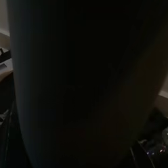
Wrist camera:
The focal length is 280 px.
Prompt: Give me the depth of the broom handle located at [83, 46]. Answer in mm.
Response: 47 millimeters

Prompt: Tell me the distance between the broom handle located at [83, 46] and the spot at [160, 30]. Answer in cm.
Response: 1.3 centimeters

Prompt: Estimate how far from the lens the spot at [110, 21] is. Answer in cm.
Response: 4.4 centimeters

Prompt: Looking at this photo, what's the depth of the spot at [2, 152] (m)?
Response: 0.066 meters

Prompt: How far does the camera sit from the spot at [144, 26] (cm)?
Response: 4.5 centimeters

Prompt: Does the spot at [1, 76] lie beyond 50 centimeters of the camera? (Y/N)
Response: Y

